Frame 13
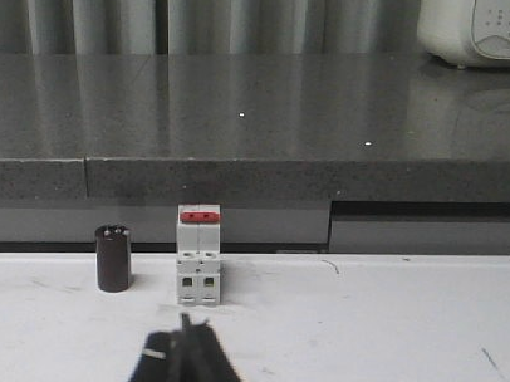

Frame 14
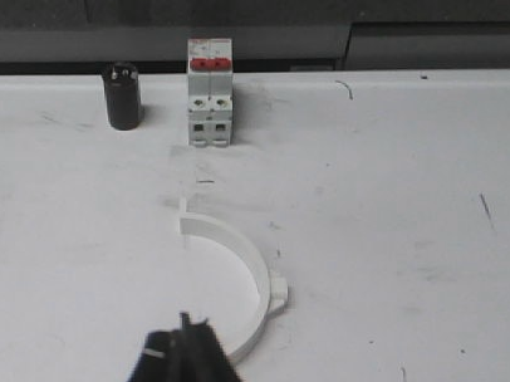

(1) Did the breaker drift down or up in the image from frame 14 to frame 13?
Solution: down
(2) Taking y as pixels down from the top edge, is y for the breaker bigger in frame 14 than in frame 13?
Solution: no
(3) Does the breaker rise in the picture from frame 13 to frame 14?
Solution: yes
